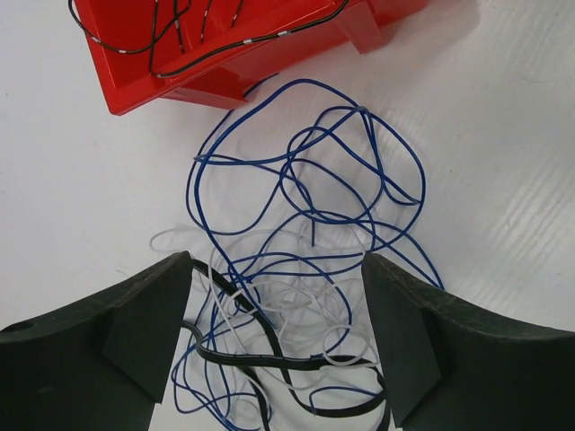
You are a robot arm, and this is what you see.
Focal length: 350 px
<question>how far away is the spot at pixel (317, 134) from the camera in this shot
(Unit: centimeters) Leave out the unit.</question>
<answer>21.5</answer>
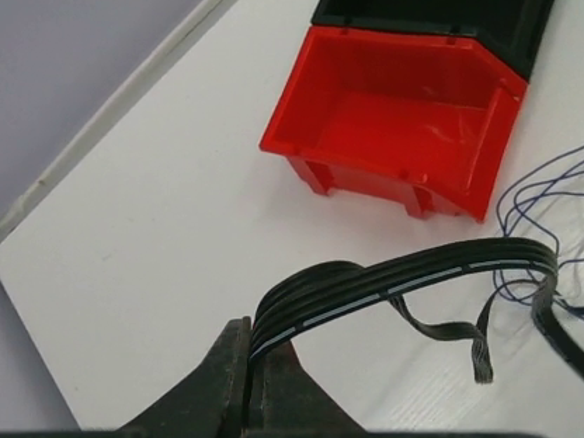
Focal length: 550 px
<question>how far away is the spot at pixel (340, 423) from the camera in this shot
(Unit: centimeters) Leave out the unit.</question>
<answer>7.6</answer>
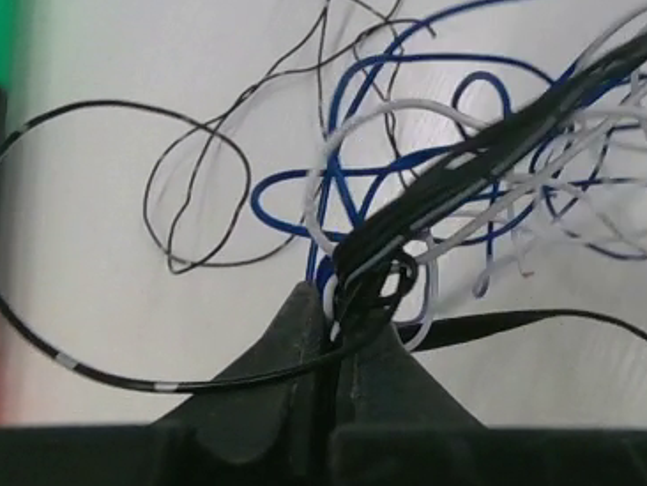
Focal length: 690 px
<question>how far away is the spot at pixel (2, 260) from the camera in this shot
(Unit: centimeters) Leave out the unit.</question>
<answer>34.2</answer>
